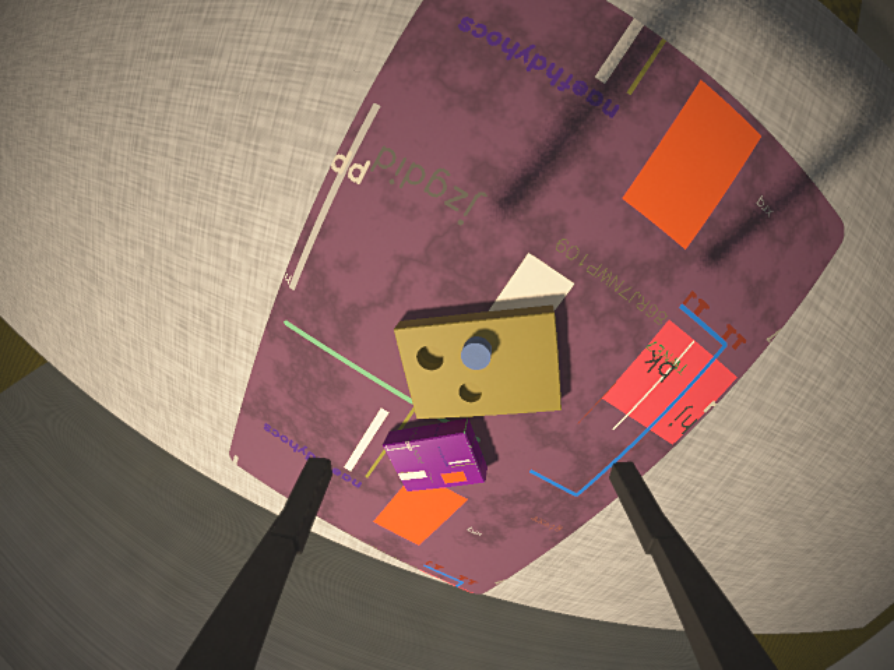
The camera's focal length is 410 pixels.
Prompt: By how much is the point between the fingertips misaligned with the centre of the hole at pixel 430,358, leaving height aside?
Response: 3.5 cm.

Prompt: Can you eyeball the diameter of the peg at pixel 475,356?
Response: 1.5 cm.

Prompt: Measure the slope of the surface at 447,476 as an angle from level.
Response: 0 degrees.

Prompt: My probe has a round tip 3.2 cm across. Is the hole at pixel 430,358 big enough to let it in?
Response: No.

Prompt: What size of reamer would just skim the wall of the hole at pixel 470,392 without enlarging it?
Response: 1.3 cm.

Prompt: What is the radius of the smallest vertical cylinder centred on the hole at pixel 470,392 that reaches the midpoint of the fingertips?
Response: 2.6 cm.

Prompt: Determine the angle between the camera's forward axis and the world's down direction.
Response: 27 degrees.

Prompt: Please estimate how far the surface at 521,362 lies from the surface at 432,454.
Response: 8.2 cm.

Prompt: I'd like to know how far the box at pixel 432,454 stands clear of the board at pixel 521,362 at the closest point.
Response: 0.8 cm.

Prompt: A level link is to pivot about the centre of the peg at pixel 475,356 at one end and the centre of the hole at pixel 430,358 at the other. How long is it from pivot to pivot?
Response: 2.6 cm.

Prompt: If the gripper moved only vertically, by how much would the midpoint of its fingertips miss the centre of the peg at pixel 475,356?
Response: 1.0 cm.

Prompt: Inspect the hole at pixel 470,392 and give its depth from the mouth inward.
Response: 0.6 cm.

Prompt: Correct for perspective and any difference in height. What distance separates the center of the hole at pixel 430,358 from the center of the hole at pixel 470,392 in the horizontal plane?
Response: 3.0 cm.

